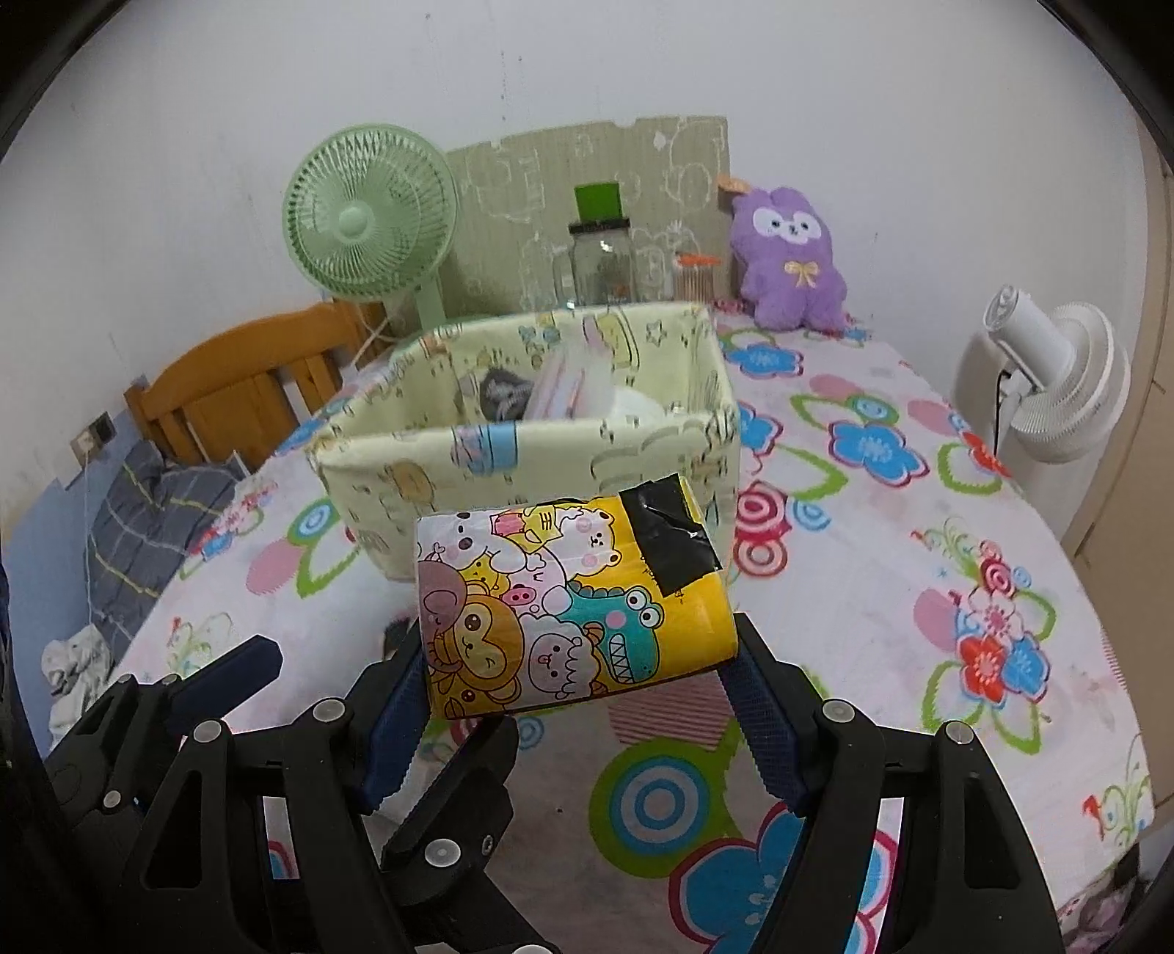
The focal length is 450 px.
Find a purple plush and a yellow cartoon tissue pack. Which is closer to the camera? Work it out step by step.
Purple plush: at (792, 282), depth ≈ 43.9 cm
Yellow cartoon tissue pack: at (560, 601), depth ≈ 10.0 cm
Comparison: 10.0 < 43.9
Closer: yellow cartoon tissue pack
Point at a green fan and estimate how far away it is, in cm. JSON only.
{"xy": [373, 197], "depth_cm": 34.7}
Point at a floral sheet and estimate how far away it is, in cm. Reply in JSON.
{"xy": [894, 564], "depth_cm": 20.2}
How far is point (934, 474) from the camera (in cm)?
24.9
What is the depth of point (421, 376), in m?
0.282
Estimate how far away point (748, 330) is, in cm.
48.2
